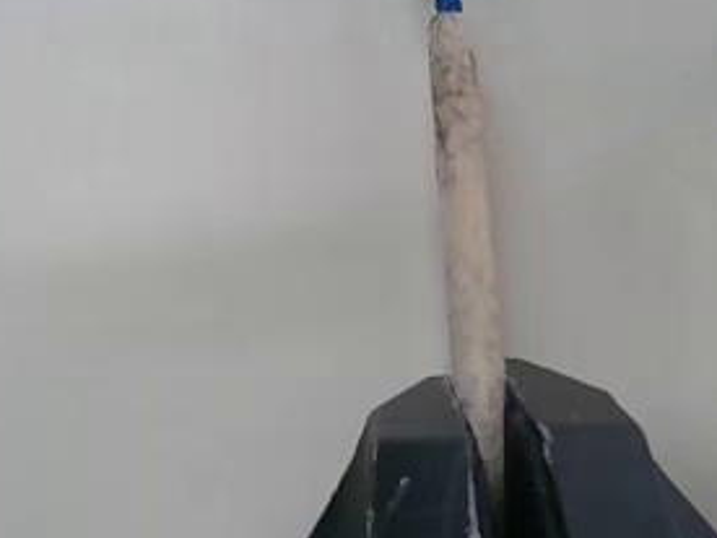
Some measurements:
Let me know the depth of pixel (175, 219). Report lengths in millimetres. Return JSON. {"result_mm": 111}
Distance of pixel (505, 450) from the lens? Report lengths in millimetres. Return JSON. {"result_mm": 85}
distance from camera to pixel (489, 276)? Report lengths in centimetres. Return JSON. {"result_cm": 9.9}
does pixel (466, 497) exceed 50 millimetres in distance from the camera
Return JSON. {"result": true}
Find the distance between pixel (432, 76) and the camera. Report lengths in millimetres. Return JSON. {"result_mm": 109}
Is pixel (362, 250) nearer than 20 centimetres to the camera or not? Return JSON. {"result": true}
